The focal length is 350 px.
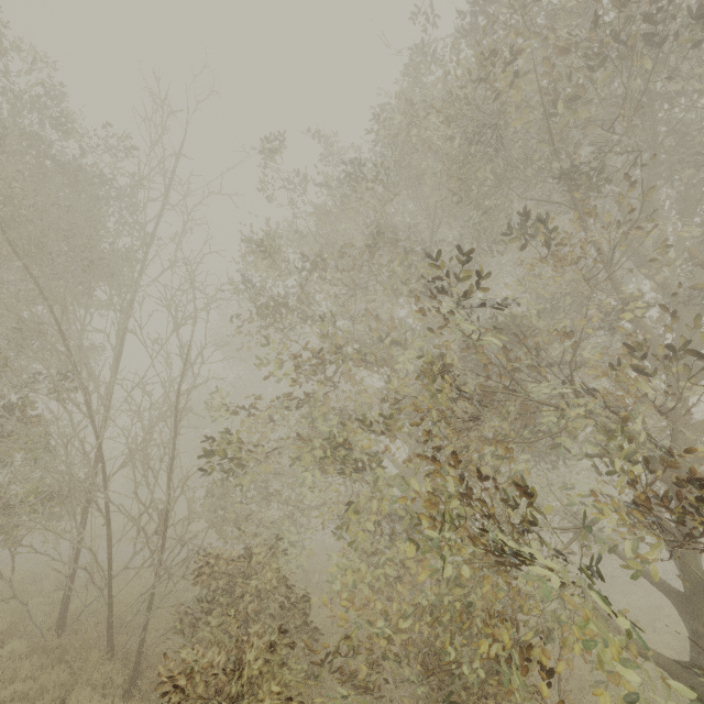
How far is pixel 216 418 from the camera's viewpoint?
290 inches

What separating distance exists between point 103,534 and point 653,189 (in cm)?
2029

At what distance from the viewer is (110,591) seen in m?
6.71

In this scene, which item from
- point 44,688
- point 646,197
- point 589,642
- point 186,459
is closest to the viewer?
point 589,642

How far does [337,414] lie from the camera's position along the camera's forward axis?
8.66 metres

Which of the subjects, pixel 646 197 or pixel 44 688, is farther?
pixel 44 688

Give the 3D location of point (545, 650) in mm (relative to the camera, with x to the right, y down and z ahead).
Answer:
(1580, 2444, 2881)

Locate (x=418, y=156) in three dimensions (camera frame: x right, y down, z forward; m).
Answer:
(1.50, -4.41, 7.95)

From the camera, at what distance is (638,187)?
7391 mm

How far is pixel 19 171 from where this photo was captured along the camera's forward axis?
23.3 feet

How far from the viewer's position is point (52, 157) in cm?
800

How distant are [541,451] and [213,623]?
7.66 metres

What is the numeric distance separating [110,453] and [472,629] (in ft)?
74.6

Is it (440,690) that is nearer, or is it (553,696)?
(440,690)

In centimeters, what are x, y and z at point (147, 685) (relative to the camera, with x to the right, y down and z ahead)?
(-361, 591, 623)

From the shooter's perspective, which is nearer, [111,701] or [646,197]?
[646,197]

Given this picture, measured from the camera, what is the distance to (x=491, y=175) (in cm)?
638

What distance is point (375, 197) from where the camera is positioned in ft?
27.9

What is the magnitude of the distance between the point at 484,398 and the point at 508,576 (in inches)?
91.5

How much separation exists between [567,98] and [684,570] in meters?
7.10

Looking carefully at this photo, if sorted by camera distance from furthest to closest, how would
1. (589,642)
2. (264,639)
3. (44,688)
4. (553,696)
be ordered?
(553,696) → (44,688) → (264,639) → (589,642)

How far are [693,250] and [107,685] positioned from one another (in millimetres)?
12293

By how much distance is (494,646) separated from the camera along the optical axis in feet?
9.55
